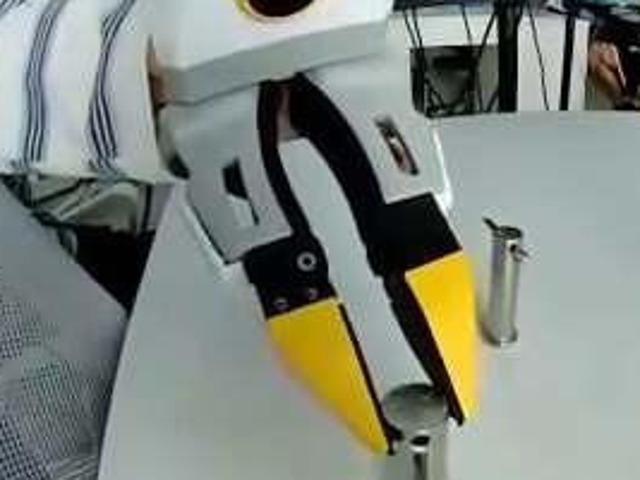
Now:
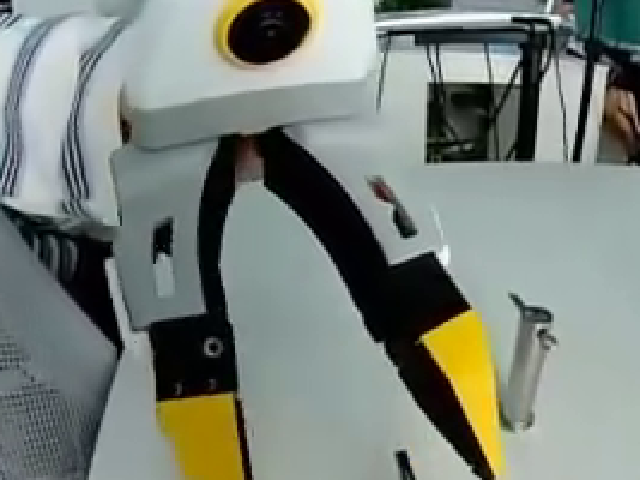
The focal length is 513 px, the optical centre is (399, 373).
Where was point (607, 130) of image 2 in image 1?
[593, 83]
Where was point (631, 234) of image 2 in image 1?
[609, 171]
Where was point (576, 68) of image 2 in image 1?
[556, 24]
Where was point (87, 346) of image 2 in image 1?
[99, 308]
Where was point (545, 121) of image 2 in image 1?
[524, 75]
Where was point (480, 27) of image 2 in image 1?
out of view
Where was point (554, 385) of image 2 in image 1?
[536, 305]
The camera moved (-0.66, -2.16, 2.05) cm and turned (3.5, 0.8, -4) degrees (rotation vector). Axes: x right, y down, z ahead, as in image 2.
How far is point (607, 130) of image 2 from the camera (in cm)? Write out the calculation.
Same point in image 1: (593, 83)
Lens distortion: too large to triangulate
Depth ~ 205.5 cm
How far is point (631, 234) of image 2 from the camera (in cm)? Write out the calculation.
Same point in image 1: (609, 171)
Lens distortion: too large to triangulate
Depth ~ 41.1 cm
